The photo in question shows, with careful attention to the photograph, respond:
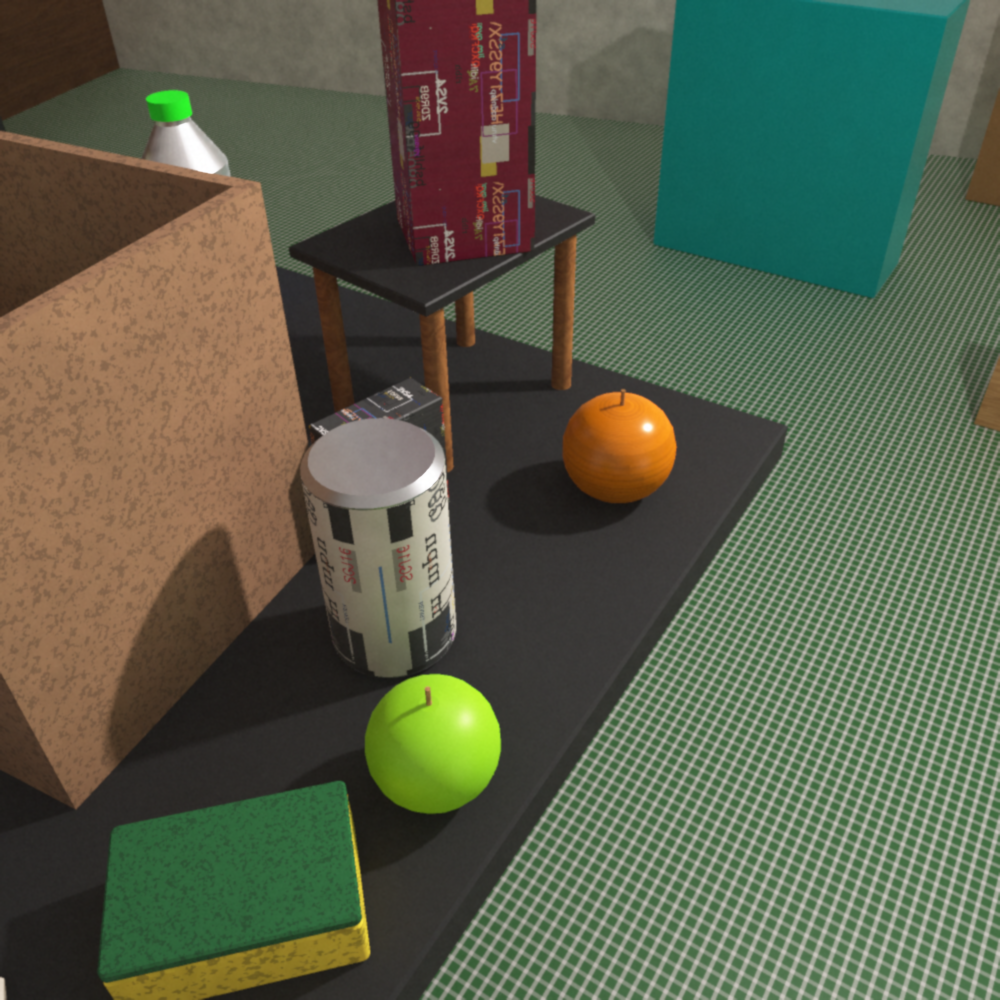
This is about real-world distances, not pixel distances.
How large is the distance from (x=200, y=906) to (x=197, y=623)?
15.4 centimetres

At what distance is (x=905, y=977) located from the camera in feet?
3.903

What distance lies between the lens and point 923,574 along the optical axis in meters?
1.729

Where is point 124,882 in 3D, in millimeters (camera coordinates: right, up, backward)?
(-146, -149, -370)

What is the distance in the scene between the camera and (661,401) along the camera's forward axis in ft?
2.225

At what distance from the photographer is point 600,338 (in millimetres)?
2380

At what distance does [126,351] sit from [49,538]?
0.080 m

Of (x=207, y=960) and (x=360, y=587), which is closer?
(x=207, y=960)

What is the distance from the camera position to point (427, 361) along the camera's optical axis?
56.6cm

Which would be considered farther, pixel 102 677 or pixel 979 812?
pixel 979 812

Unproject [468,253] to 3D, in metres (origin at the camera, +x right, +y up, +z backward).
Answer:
(-0.019, 0.146, -0.566)

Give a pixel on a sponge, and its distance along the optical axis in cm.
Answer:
(232, 897), 36.5 cm

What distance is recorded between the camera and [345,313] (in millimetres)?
783

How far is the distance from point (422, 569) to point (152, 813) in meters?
0.165

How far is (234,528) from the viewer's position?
1.590ft

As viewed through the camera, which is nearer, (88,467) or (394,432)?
(88,467)

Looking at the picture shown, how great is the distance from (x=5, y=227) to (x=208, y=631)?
9.78 inches

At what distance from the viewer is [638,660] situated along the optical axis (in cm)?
51.9
